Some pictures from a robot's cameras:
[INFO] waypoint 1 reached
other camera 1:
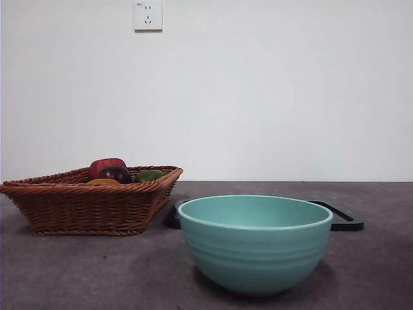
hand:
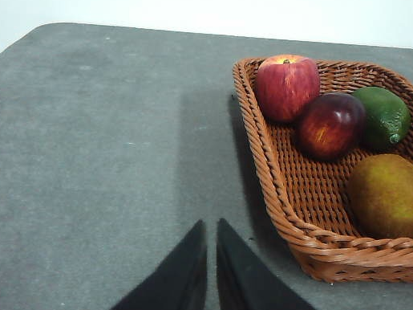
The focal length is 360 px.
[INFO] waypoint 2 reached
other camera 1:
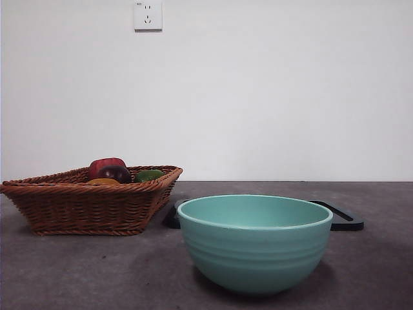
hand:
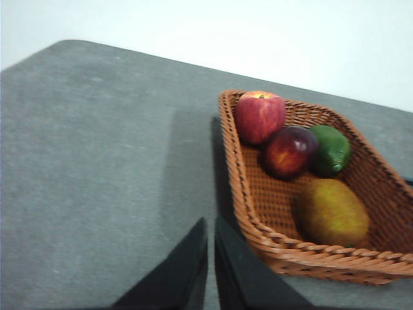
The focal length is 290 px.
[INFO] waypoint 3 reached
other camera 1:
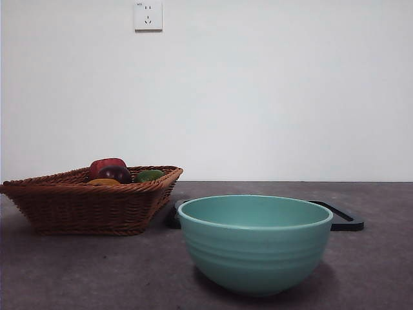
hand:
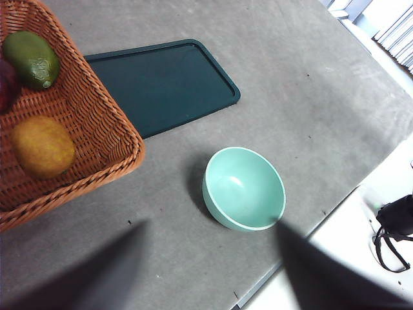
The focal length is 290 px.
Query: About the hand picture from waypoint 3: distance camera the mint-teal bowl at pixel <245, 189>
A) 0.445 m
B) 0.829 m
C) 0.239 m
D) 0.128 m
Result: A
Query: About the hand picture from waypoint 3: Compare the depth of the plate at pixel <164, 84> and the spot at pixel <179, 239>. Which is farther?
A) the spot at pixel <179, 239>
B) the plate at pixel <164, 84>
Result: B
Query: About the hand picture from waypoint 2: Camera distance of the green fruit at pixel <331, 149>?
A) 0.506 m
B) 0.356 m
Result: B
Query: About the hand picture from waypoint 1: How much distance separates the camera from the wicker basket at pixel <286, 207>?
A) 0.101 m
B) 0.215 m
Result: B
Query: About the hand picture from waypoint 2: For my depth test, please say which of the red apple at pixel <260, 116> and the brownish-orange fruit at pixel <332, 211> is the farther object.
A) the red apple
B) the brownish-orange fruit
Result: A
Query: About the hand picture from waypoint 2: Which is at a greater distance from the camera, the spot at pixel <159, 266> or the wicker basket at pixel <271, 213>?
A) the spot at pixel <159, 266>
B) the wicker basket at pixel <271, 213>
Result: B
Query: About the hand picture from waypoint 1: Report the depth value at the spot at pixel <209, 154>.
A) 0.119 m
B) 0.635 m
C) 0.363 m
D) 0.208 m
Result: C
